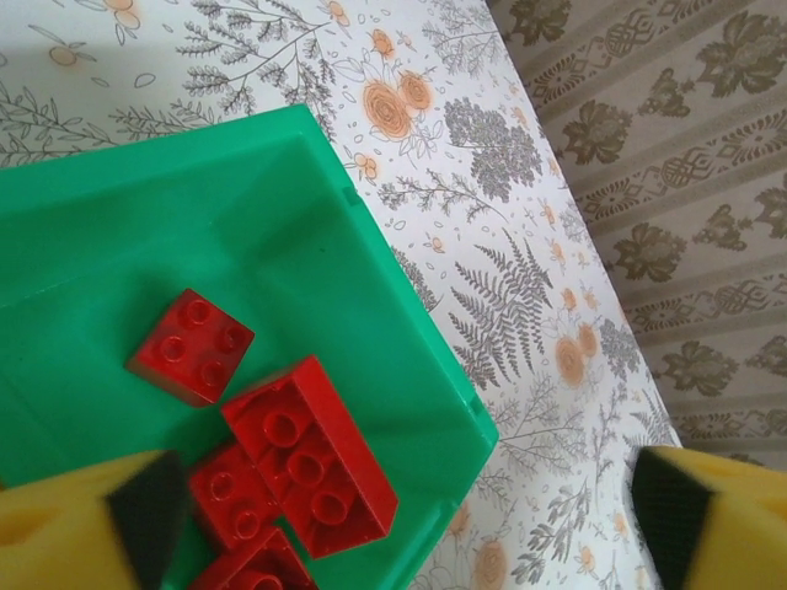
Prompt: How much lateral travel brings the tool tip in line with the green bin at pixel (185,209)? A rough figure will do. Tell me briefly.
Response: It comes to 0.07 m left.

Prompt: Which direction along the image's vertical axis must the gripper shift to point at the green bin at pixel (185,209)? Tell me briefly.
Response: In the picture, up.

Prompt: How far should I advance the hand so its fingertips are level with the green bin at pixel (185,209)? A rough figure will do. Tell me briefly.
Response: Around 0.09 m forward.

